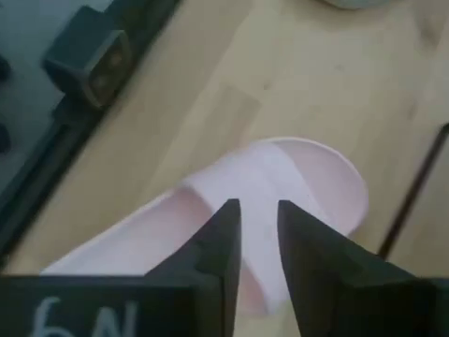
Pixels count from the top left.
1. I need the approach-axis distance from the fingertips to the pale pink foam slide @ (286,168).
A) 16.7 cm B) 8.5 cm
B)
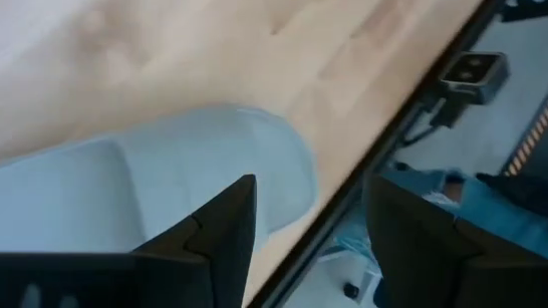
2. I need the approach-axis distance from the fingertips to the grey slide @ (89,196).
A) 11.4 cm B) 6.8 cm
B)
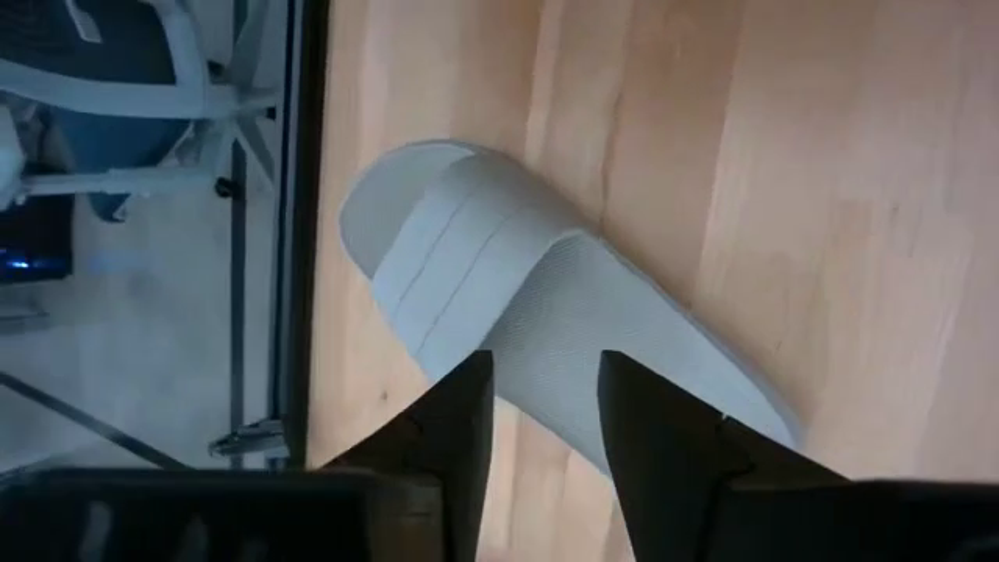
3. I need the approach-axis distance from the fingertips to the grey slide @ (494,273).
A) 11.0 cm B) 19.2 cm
A)
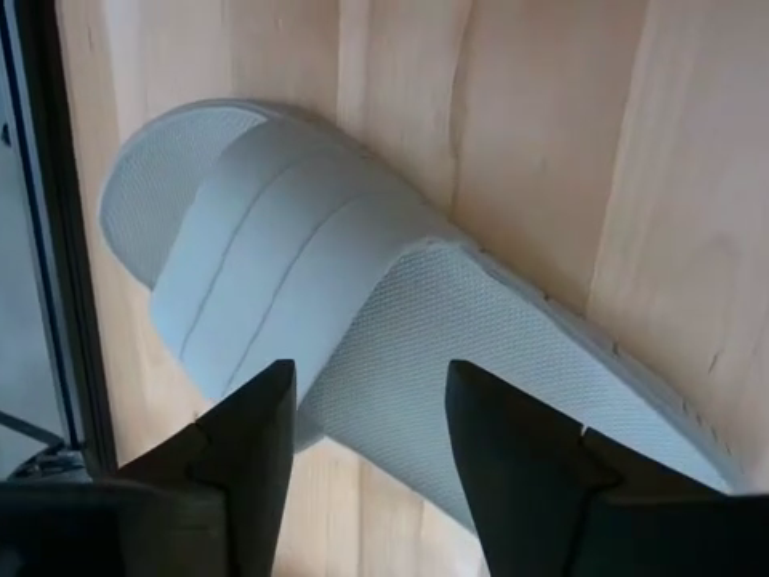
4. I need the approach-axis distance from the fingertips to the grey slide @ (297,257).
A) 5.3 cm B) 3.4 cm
A)
